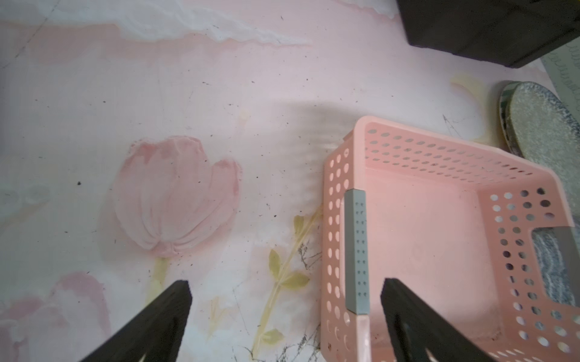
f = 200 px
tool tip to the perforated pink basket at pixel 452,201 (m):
0.310
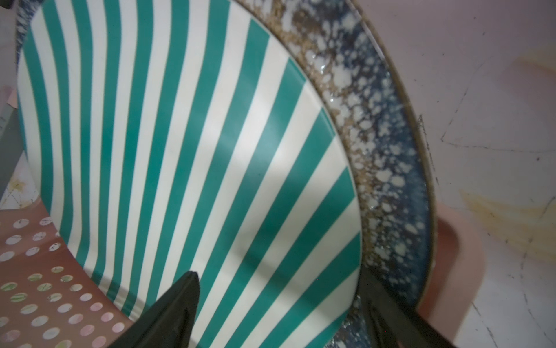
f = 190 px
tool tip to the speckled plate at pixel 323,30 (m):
0.099
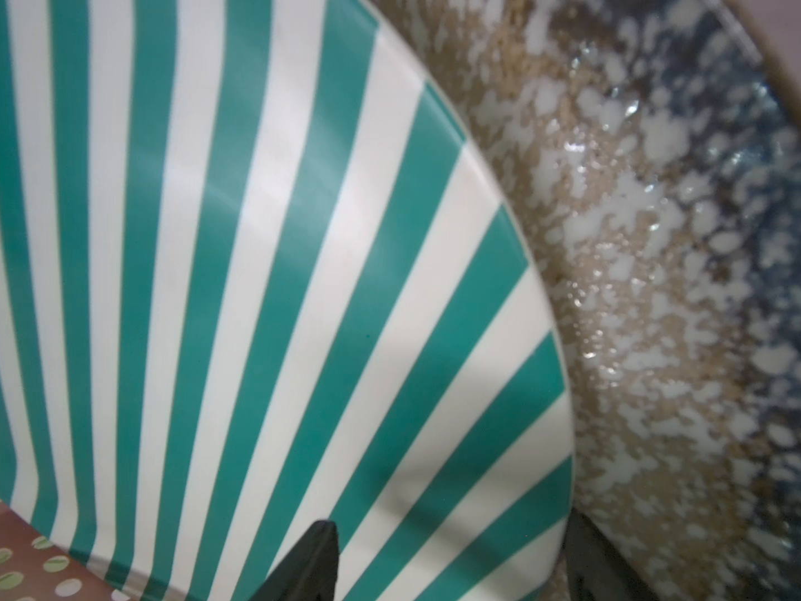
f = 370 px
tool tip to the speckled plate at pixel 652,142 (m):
0.094
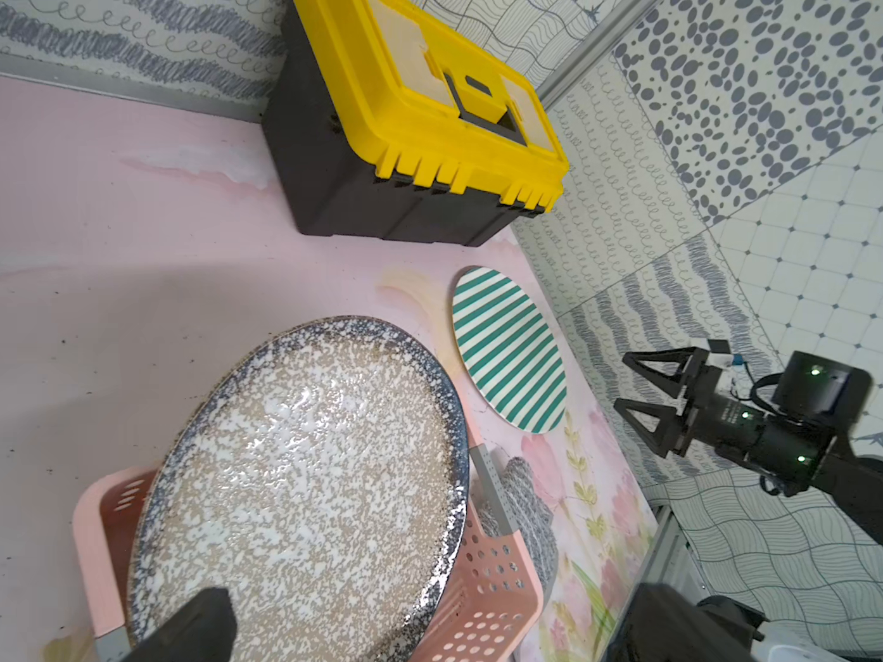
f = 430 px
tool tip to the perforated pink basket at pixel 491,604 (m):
0.343
